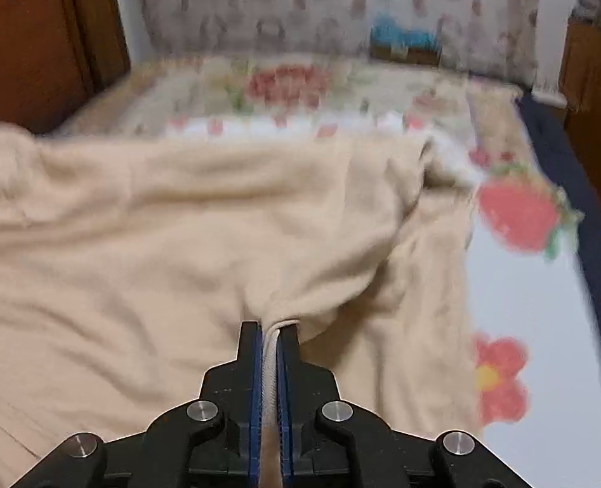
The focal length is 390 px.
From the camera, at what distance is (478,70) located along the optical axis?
170.2 cm

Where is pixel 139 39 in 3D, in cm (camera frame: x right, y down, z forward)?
(-92.4, -120.3, 195.9)

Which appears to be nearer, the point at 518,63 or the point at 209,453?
the point at 209,453

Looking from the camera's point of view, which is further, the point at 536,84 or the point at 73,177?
the point at 536,84

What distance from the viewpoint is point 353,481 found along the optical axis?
2.53 inches

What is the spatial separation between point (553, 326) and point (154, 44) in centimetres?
237.8

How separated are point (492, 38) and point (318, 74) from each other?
3.527 feet

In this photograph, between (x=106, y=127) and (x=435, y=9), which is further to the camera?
(x=435, y=9)

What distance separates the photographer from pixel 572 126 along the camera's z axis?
1.525 metres

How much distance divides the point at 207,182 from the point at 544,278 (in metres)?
0.228

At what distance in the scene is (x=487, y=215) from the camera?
26.9 cm

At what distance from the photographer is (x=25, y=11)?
31.55 inches

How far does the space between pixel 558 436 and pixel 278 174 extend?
21.9 centimetres

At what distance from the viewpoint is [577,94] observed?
4.753 ft

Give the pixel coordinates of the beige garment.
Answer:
[143,247]

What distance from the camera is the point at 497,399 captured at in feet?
0.567

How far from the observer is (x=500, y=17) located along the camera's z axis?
148.5cm

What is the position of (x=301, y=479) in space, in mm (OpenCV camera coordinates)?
(1, 46, 67)

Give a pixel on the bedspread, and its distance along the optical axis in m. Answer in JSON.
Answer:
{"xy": [524, 311], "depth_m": 0.210}
